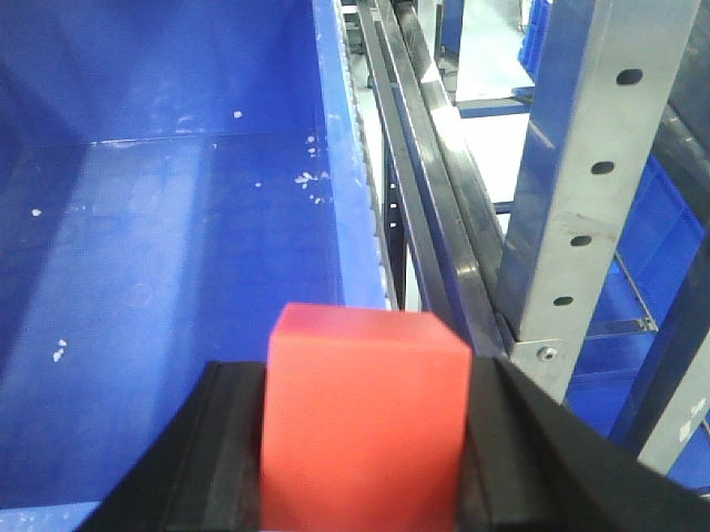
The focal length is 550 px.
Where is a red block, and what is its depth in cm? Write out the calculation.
Location: (366, 403)
Edges: (265, 415), (464, 431)
Span in pixels = sqrt((464 - 265)**2 + (431 - 415)**2) = 200 px
Physical span ~ 3.3 cm
Depth = focal length * physical span / span in pixels = 550 * 3.3 / 200 = 9.1 cm
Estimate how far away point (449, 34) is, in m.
0.925
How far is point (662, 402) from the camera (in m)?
0.451
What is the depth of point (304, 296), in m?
0.454
